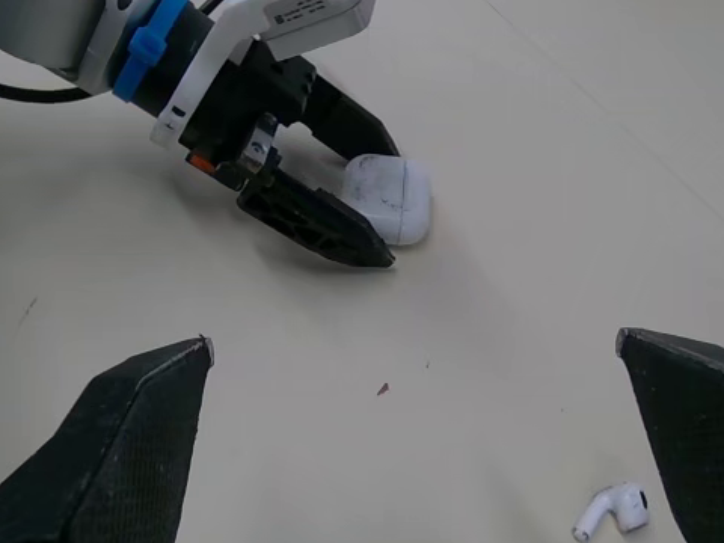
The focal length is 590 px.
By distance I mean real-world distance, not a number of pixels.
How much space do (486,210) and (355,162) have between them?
7.6 centimetres

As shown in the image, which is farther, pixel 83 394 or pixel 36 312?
pixel 36 312

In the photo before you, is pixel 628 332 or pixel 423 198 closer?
pixel 628 332

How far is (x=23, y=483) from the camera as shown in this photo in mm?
61

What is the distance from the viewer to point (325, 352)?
0.850ft

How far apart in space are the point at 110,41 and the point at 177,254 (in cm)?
9.6

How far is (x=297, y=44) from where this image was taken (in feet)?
0.764

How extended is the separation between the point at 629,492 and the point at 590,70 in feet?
1.017

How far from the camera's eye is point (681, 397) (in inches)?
3.25

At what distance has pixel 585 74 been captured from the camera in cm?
41.8

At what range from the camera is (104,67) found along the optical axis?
24.7cm

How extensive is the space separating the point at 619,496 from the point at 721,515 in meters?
0.171

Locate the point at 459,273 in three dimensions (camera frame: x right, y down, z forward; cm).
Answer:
(4.9, 0.1, 29.4)

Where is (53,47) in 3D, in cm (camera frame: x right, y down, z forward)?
(-12.3, -8.9, 23.8)

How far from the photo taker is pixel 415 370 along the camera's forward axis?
0.257 m

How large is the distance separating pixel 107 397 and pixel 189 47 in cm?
20.9

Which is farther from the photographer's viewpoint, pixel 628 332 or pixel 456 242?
pixel 456 242

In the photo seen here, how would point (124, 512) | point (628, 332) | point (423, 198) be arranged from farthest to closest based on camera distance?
point (423, 198) > point (628, 332) > point (124, 512)

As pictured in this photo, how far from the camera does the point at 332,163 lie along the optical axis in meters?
0.335

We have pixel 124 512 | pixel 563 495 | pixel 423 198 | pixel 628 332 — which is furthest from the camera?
pixel 423 198

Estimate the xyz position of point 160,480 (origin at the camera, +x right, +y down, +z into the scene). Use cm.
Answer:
(-2.7, 2.8, 7.7)

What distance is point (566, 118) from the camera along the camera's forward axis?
384 millimetres

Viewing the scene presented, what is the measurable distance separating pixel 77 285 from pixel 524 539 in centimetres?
21.9
